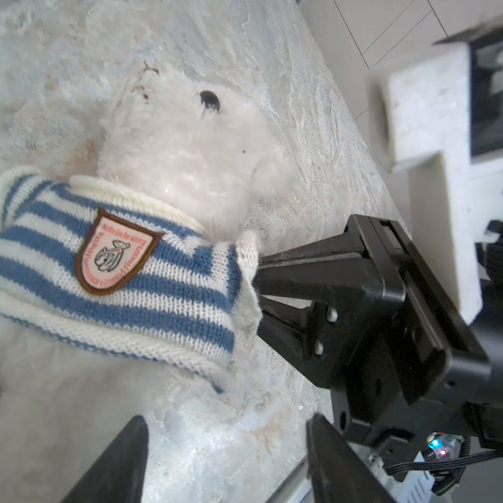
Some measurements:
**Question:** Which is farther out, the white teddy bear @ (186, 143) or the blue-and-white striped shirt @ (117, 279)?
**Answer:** It's the white teddy bear.

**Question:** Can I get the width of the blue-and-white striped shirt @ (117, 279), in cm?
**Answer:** Something like 7.0 cm.

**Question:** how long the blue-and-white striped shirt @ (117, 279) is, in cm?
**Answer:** Approximately 12.6 cm.

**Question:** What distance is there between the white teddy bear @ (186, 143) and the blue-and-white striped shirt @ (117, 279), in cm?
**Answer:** Roughly 8.6 cm in a straight line.

